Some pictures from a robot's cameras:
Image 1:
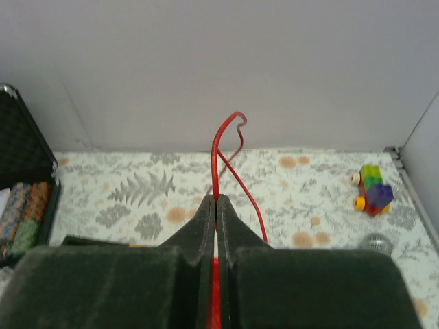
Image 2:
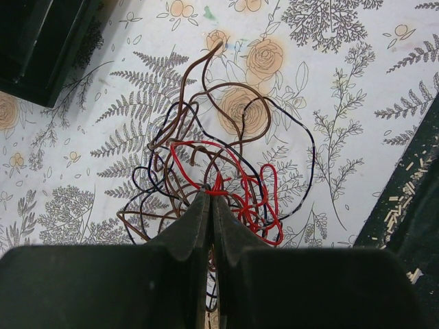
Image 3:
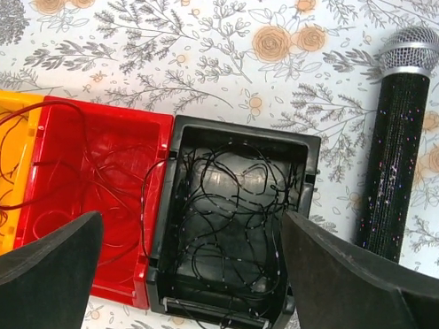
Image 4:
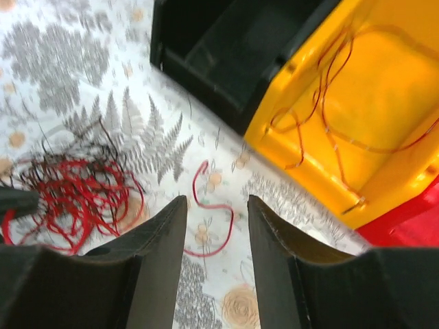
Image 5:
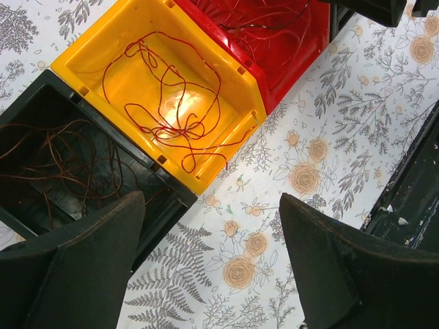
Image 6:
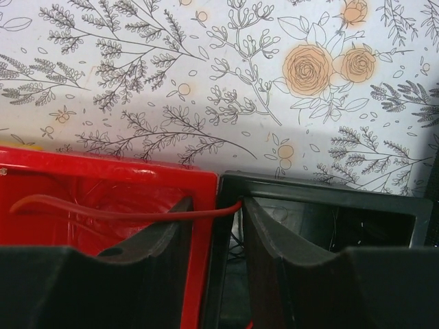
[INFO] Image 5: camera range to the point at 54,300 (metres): 0.067
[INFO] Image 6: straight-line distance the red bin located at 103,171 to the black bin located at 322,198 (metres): 0.120
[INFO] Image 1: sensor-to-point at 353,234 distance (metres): 0.528
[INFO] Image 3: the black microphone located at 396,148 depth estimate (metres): 0.318
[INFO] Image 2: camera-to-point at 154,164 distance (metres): 0.225
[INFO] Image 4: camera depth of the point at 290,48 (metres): 0.190
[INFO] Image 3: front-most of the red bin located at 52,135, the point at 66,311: point at 66,311
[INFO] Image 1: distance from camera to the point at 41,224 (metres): 0.544
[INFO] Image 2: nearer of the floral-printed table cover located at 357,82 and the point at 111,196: floral-printed table cover located at 357,82
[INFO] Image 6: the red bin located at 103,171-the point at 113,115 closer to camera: red bin located at 103,171
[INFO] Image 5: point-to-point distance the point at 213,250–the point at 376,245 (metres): 0.269
